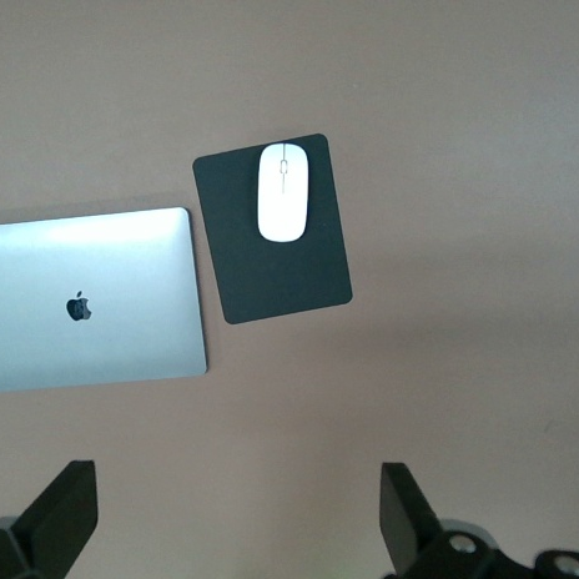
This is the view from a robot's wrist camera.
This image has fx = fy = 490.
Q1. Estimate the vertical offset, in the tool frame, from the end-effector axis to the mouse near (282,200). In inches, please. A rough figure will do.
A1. up 6 in

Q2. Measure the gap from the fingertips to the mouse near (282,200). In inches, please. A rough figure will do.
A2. 17 in

